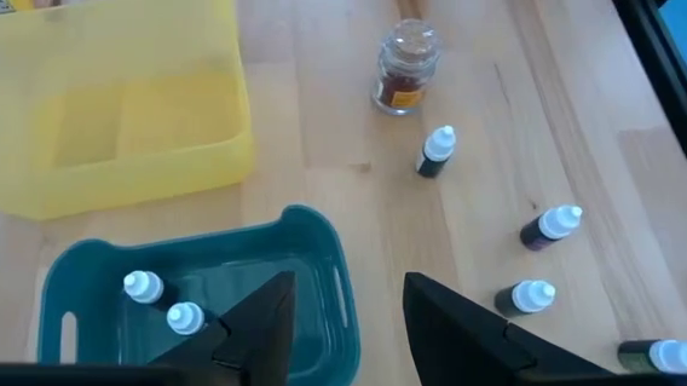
To bring the small spice jar at (403, 67) and the gripper together by moving only the gripper, which way should it go in the camera view: right or left?
right
Which side of the image is free of the yellow tray at (79, 115), left or right?
right
